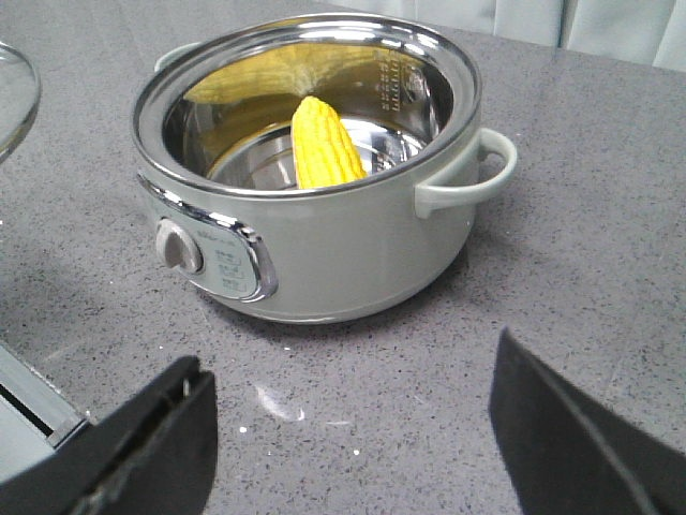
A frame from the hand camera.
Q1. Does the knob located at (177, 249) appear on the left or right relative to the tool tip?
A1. Left

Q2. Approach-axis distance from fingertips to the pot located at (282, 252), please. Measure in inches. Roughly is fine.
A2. Roughly 8 inches

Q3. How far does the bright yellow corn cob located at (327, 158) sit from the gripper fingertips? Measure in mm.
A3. Roughly 272 millimetres

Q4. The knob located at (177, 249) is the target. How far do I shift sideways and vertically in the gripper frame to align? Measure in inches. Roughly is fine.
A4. 4 inches left; 2 inches down

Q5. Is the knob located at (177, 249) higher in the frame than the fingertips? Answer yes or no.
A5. Yes

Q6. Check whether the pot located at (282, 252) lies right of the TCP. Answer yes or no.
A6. No

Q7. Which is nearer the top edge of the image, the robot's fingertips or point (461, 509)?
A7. The robot's fingertips

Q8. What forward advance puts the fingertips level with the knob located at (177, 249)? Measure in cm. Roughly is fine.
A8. Roughly 21 centimetres

